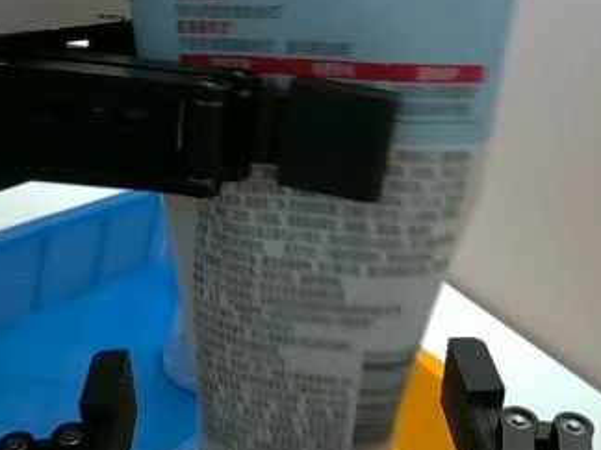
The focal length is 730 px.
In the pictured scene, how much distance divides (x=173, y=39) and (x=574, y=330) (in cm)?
49.9

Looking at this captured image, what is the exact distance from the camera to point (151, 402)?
1.322 feet

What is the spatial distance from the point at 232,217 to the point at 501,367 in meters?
0.440

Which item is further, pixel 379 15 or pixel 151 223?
pixel 151 223

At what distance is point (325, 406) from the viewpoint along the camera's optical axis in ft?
0.468

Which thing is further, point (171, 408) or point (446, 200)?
point (171, 408)

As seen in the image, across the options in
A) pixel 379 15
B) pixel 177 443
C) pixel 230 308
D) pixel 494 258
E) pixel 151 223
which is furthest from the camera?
pixel 494 258

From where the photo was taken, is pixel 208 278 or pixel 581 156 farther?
pixel 581 156

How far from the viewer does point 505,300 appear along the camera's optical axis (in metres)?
0.582

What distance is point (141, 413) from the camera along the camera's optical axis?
39.5cm

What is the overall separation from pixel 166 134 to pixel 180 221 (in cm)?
3.1

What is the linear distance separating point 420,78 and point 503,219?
465 mm

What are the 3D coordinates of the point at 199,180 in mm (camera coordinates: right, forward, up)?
(-15, 111, 7)

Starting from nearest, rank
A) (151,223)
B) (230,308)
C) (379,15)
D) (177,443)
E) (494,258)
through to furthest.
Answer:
(379,15) < (230,308) < (177,443) < (151,223) < (494,258)

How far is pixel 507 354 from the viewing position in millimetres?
541

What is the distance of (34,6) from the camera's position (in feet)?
0.439

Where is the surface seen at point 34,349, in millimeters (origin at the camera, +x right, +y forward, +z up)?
(-154, 410, -72)

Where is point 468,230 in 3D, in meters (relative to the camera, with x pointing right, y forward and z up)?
(0.133, 0.586, -0.005)

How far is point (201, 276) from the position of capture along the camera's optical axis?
0.139m

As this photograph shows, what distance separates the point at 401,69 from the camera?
11.8 centimetres

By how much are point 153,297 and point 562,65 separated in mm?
315

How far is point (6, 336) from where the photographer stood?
41.0 centimetres

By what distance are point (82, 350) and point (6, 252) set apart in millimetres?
74
